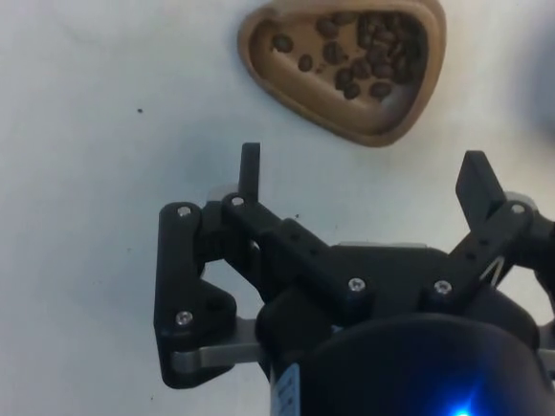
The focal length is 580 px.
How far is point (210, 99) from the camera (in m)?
0.315
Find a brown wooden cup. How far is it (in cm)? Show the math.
Location: (344, 68)
Edges: (250, 73), (438, 73)
Size in the image = 438 - 250 = 188 px
Actual size ~ 8.9 cm
Distance = focal length * actual size / size in the image = 580 * 8.9 / 188 = 27.5 cm
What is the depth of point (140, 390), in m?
0.465
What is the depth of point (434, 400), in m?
0.104
